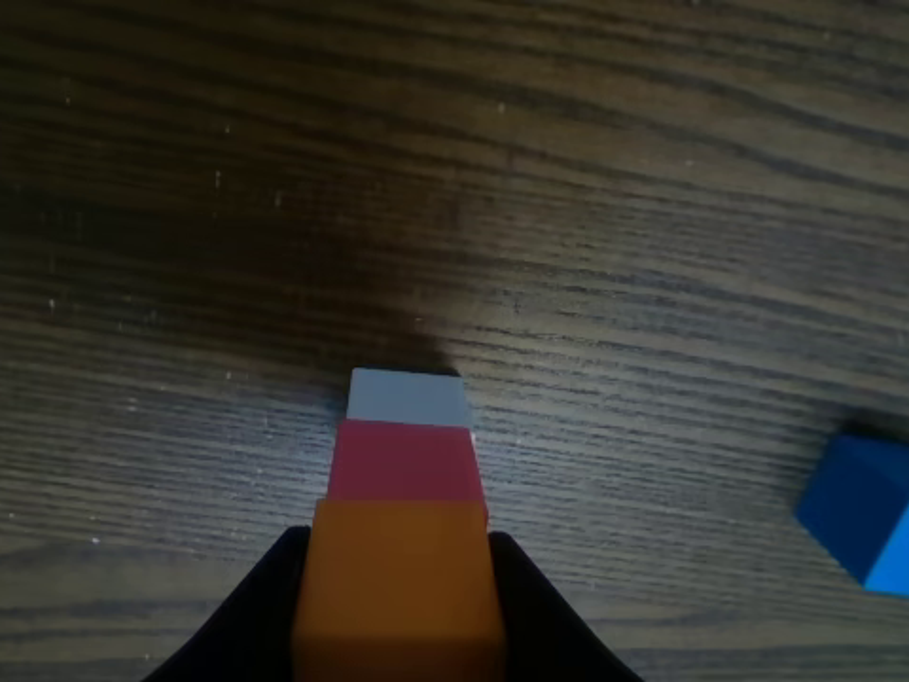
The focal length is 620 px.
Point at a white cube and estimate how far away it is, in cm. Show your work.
Pixel: (408, 398)
Edge pixels: (349, 393), (466, 402)
Span in pixels = sqrt((466 - 349)**2 + (402 - 393)**2) = 117 px
Real span ~ 2.5 cm
Distance from the camera = focal length * real span / span in pixels = 620 * 2.5 / 117 = 13.2 cm
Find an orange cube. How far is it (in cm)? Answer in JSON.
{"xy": [400, 565], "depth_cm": 8.2}
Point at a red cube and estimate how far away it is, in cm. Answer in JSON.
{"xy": [406, 461], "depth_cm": 10.6}
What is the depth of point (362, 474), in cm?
10.2
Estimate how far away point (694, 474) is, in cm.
15.6
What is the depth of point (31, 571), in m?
0.164
